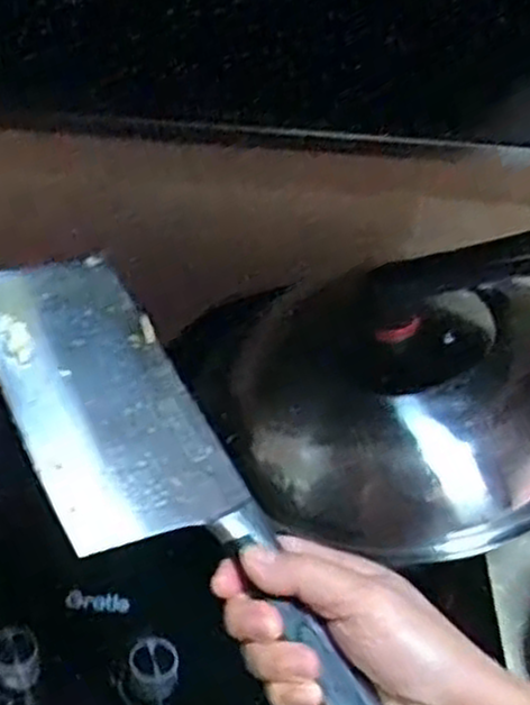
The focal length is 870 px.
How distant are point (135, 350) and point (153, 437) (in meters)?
0.053

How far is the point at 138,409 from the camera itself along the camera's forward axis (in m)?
0.442

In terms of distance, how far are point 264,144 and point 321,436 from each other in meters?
0.364

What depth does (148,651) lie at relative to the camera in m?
0.707

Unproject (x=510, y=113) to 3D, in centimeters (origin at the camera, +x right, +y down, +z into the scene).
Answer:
(21.1, -20.0, 83.2)

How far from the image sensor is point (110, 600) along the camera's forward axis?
78.7 centimetres

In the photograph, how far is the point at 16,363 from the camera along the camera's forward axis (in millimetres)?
442

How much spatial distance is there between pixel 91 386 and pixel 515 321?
0.420 meters

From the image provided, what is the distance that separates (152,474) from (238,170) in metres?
0.593

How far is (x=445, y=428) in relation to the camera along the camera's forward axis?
2.435 ft

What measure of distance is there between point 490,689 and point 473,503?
0.393m

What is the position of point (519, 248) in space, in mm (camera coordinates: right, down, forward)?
(198, -76, 732)

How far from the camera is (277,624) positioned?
0.373 m

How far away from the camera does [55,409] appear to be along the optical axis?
0.439 meters

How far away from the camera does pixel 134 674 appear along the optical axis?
2.312 ft

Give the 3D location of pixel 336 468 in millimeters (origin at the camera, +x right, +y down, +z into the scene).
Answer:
(57, 97, 708)

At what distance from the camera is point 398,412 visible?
29.25 inches

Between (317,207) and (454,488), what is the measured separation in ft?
1.198
